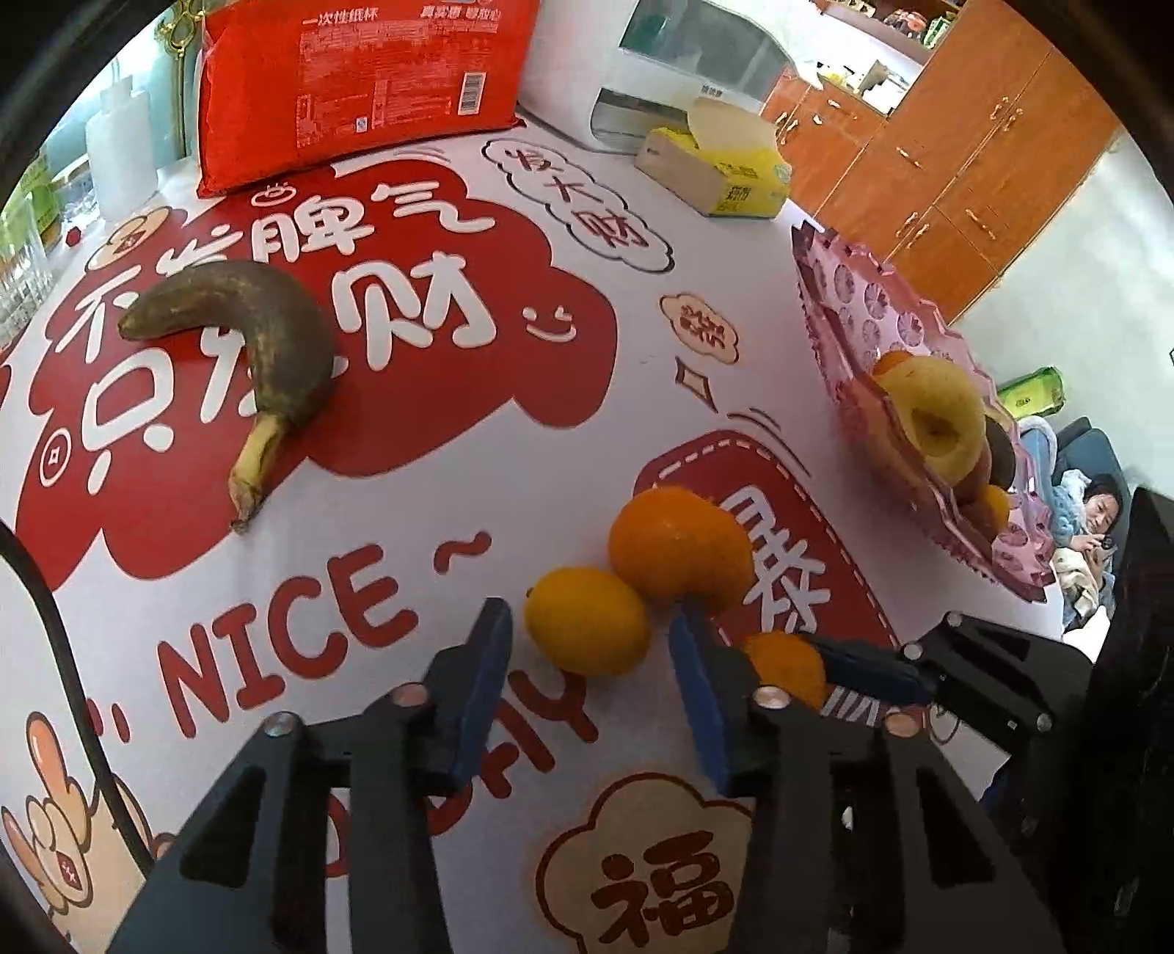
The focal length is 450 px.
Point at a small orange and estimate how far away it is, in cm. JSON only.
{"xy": [674, 544], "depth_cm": 12.3}
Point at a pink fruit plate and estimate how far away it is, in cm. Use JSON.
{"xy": [862, 312], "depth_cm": 27.4}
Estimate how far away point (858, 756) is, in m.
0.06
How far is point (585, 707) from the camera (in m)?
0.13
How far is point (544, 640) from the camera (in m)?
0.12
